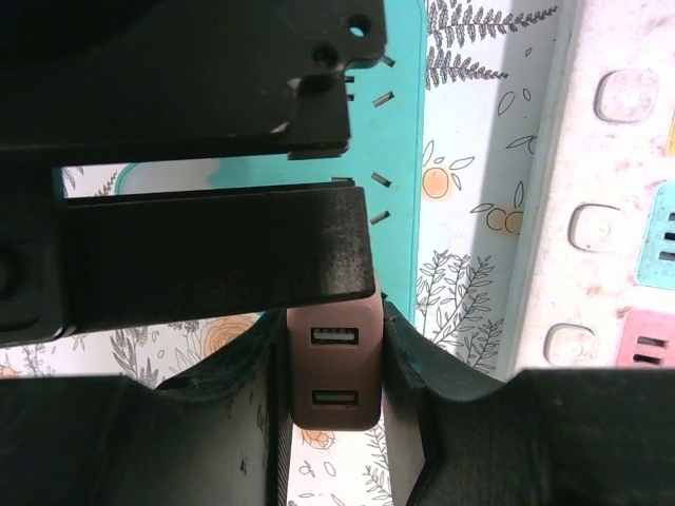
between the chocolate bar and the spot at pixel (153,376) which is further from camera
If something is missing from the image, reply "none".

none

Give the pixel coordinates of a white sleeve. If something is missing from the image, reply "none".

none

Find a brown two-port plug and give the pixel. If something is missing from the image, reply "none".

(334,416)

